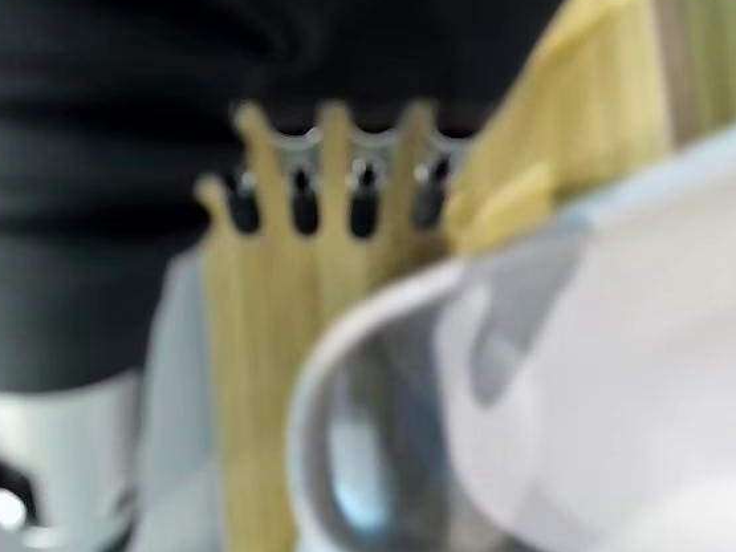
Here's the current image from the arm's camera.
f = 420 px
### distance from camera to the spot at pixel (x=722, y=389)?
0.177 m.

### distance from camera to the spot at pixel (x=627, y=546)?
0.190 m.

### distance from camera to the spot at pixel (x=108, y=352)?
0.077 m.

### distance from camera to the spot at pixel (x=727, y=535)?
0.174 m.

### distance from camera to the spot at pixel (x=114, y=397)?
0.085 m.

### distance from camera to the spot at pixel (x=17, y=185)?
0.054 m.

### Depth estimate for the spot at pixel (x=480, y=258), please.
0.153 m.

